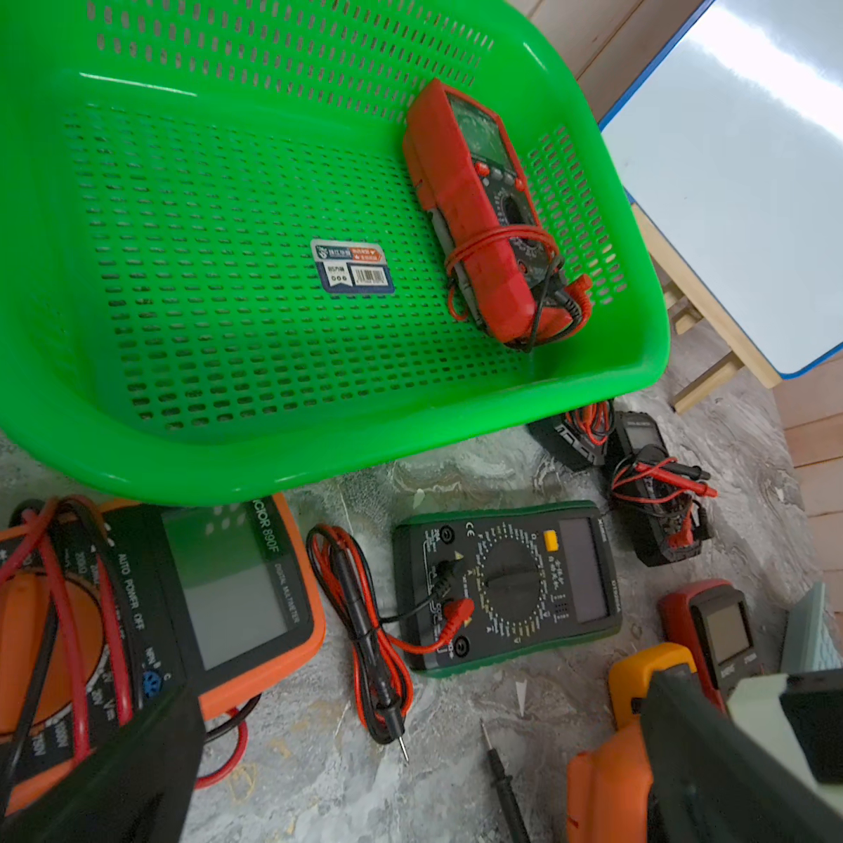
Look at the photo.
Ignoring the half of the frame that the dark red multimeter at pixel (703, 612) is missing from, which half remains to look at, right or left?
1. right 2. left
1. right
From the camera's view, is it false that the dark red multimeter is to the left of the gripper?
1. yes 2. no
1. yes
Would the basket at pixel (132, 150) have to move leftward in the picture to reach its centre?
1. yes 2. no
2. no
